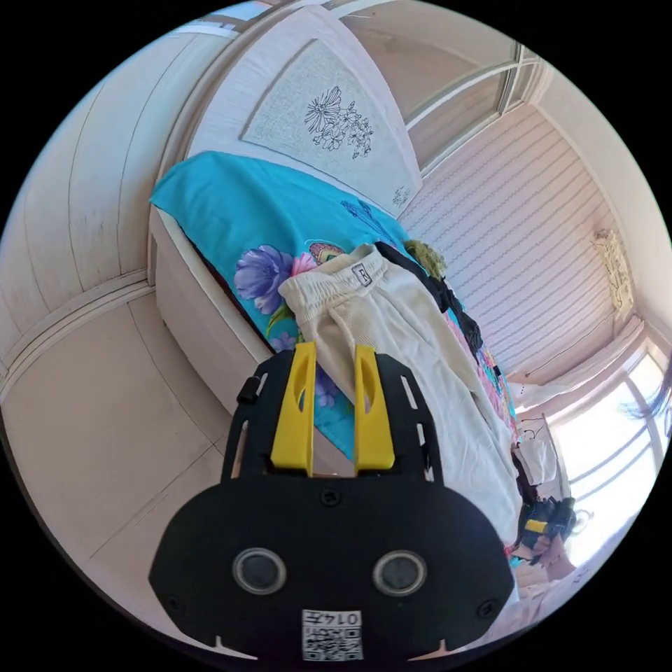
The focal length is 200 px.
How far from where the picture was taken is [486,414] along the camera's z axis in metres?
0.417

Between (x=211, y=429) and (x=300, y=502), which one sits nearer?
(x=300, y=502)

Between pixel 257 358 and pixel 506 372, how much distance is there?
282.7cm

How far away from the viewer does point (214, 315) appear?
258 mm

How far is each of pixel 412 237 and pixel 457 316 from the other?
1205 mm

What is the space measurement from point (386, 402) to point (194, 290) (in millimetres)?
326

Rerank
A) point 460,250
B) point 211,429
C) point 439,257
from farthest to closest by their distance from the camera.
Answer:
point 460,250 → point 439,257 → point 211,429

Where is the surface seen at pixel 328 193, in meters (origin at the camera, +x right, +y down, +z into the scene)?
(-0.043, -0.591, 0.644)

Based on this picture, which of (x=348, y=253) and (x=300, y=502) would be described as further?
(x=348, y=253)

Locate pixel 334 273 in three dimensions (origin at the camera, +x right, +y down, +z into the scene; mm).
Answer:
(-7, -108, 293)

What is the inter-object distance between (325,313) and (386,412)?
181 mm

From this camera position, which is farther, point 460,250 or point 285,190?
point 460,250

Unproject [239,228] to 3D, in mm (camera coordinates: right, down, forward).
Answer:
(-159, -181, 256)

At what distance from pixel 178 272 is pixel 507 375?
118.28 inches

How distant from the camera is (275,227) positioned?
0.915ft

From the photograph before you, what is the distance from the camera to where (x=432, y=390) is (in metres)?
0.313

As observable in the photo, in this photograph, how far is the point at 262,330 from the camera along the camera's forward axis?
263mm

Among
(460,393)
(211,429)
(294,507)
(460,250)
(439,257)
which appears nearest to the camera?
(294,507)

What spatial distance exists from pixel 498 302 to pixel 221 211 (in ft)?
7.867

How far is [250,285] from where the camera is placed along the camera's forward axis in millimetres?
250

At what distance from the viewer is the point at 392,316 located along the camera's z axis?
33.6 cm

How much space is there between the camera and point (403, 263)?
688 mm

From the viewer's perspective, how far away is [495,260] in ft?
4.971
